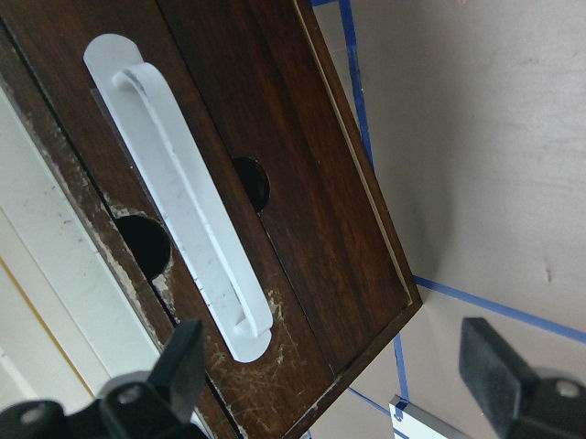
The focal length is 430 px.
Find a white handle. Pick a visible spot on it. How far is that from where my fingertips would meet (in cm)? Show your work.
Where the fingertips would meet: at (331, 321), depth: about 15.9 cm
White handle: at (187, 229), depth: about 23.5 cm
Forward = object depth - fingertip depth = 23.5 - 15.9 = 7.6 cm
Right of the fingertips: about -7.3 cm
Down from the fingertips: about -3.3 cm
Straight-line distance = sqrt(forward^2 + right^2 + down^2) = sqrt(7.6^2 + (-7.3)^2 + (-3.3)^2) = 11.0 cm
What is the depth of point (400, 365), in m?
0.460
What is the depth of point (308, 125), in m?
0.303
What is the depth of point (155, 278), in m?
0.239
